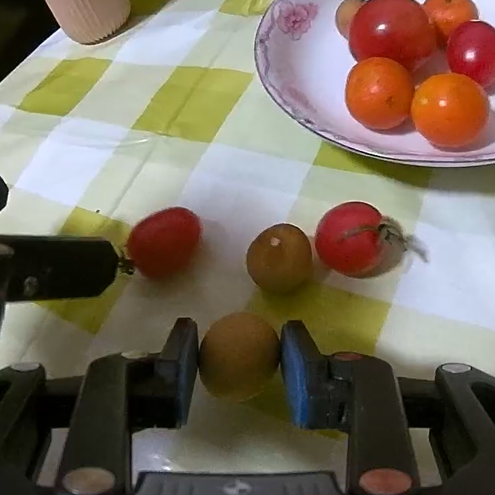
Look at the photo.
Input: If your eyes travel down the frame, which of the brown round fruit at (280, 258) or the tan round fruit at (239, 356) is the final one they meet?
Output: the tan round fruit
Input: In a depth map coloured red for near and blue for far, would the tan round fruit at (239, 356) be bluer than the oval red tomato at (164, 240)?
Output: no
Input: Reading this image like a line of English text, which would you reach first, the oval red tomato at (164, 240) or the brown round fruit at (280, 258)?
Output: the oval red tomato
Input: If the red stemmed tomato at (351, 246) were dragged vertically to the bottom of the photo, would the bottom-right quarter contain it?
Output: yes
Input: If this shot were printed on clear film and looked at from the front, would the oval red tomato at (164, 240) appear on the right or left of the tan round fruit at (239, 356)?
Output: left
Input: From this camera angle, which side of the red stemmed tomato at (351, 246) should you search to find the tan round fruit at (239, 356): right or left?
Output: left
